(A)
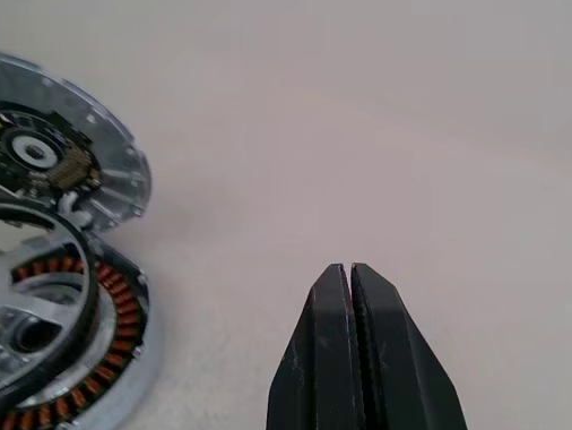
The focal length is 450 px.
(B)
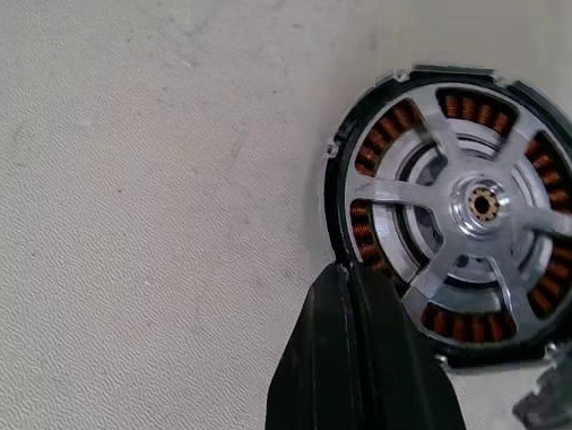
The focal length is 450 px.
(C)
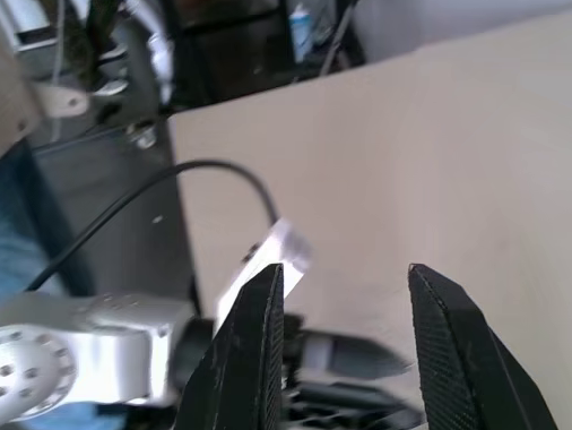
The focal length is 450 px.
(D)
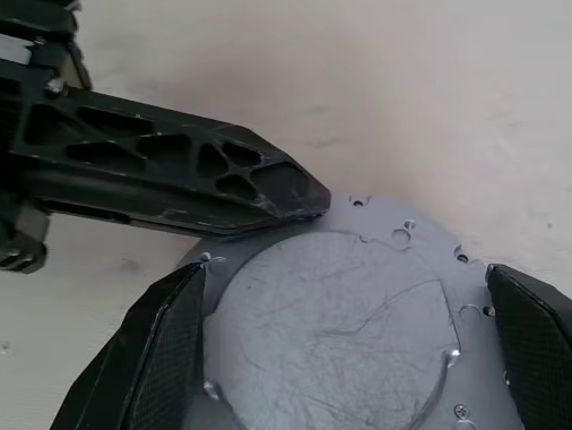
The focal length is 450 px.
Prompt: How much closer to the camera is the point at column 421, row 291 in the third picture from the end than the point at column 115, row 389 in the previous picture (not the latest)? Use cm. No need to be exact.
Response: 11 cm

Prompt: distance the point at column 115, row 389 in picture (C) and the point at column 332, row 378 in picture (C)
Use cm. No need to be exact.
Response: About 11 cm

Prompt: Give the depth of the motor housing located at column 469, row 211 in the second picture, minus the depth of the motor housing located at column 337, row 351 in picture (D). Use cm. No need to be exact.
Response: 3 cm

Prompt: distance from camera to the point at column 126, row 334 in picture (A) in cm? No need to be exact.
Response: About 18 cm

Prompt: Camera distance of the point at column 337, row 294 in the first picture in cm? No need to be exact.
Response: About 8 cm

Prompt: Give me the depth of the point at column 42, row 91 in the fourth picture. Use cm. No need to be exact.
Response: About 10 cm

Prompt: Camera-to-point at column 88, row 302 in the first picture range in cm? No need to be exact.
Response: About 17 cm

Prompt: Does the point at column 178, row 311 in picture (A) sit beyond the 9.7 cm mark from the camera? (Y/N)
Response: Y

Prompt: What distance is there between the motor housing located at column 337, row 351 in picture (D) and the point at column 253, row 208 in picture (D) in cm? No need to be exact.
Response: About 4 cm

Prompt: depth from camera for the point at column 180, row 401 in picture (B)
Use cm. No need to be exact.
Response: About 13 cm

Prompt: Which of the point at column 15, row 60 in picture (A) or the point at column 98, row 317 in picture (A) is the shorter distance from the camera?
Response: The point at column 15, row 60 in picture (A)

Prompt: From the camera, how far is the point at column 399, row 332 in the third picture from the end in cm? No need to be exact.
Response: About 7 cm

